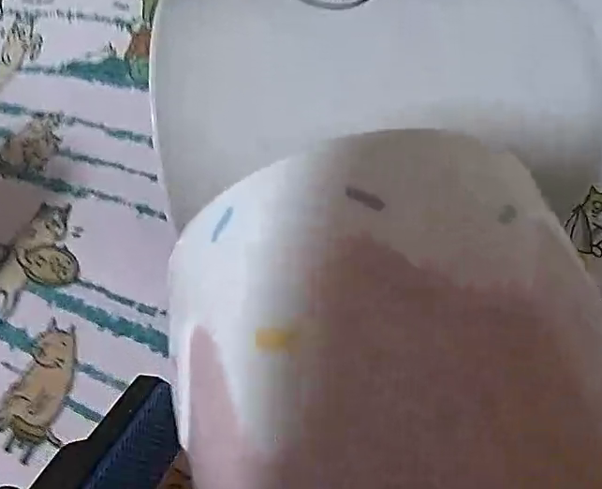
Tell me the distance from the camera to pixel (559, 363).
Answer:
It's 7.4 cm away.
Tell me the distance from the camera to pixel (55, 323).
Answer:
It's 17.5 cm away.
Tell me the distance from the camera to pixel (55, 19).
Answer:
It's 26.2 cm away.
Tell me the distance from the camera to pixel (382, 100).
Answer:
It's 12.5 cm away.
Tell me the distance from the camera to pixel (296, 290).
Answer:
It's 8.0 cm away.
Tell me the distance from the camera to pixel (172, 276).
Answer:
It's 10.1 cm away.
